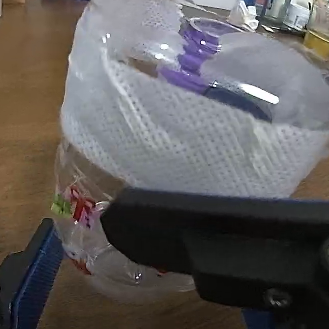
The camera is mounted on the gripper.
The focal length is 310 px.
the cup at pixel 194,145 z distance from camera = 0.055 metres.
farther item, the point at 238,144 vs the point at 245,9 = The point at 245,9.
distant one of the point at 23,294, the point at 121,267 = The point at 121,267.
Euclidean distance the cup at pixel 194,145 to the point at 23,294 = 0.058 metres.
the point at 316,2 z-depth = 0.714 metres.
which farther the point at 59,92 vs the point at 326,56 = The point at 326,56.
